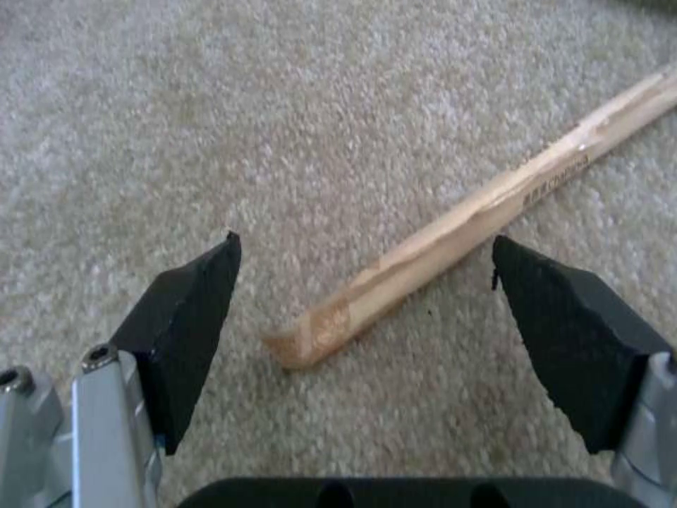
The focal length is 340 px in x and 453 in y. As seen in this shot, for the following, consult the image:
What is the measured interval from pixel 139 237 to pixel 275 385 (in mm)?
87

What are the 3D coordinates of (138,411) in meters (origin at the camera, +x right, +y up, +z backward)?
(-0.043, -0.026, -0.073)

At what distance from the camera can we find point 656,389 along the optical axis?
6.8 cm

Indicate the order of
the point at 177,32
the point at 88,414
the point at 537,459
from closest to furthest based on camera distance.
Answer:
the point at 88,414, the point at 537,459, the point at 177,32

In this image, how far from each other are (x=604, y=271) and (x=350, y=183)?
10.5 centimetres

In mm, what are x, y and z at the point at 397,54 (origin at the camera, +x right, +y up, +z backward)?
(34, 88, -202)

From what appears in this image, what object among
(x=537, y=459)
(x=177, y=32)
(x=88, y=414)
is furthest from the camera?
(x=177, y=32)

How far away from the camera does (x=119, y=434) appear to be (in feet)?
0.203

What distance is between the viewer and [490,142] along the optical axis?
0.539ft

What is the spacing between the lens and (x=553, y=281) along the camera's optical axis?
0.311ft

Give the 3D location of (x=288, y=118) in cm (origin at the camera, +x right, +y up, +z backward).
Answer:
(-2.7, 5.5, -18.4)

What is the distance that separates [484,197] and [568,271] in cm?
3.8

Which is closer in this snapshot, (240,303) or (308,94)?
(240,303)

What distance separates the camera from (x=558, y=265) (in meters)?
0.099

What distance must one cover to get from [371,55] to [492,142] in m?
0.083

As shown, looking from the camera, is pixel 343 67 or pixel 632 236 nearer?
pixel 632 236

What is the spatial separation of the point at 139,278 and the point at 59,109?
0.414 ft

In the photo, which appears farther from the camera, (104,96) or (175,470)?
(104,96)

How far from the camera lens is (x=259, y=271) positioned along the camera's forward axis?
0.142 m

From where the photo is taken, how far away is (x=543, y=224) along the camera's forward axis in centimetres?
14.0

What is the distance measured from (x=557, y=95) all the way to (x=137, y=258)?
0.695 feet

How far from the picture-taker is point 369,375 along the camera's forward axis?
0.119 m

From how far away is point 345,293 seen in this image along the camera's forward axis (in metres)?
0.113
